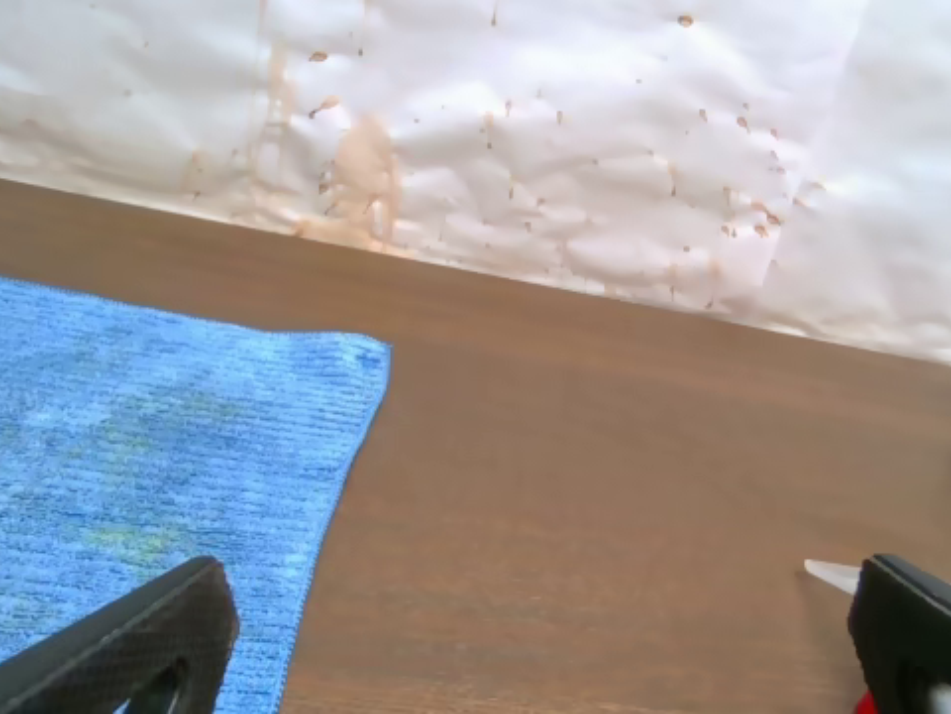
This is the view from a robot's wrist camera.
The horizontal offset in the image from the tool tip to the blue square cloth seen at x=137, y=435 is 22 centimetres left.
Measured along the approach axis, the fingertips are short of the blue square cloth seen at x=137, y=435 by 20 centimetres.
